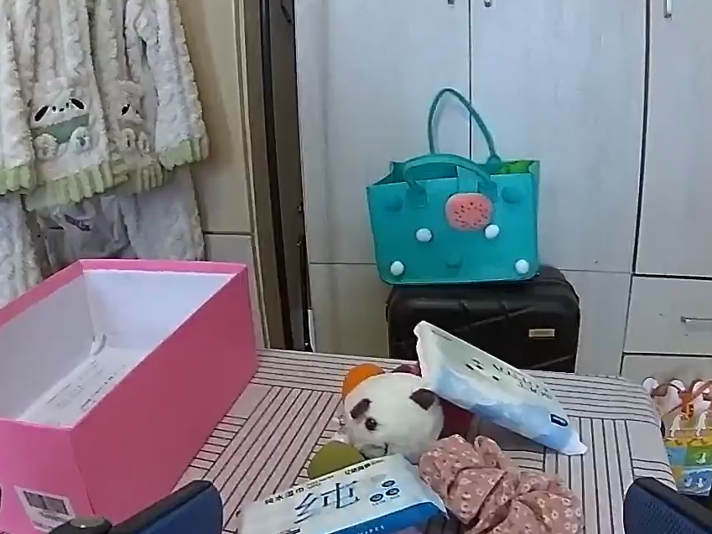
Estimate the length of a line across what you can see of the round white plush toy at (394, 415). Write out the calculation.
Physical span: about 7.2 cm
Edges: (342, 409), (442, 421)
Apparent span = sqrt((442 - 342)^2 + (421 - 409)^2) = 101 px
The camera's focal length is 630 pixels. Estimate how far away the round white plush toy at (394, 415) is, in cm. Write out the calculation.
Depth = focal length * physical span / apparent span = 630 * 7.2 / 101 = 44.9 cm
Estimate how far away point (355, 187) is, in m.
1.267
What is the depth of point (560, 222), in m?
1.250
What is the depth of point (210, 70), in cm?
128.1
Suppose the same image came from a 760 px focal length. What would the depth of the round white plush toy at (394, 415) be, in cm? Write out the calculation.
Depth = focal length * physical span / apparent span = 760 * 7.2 / 101 = 54.2 cm
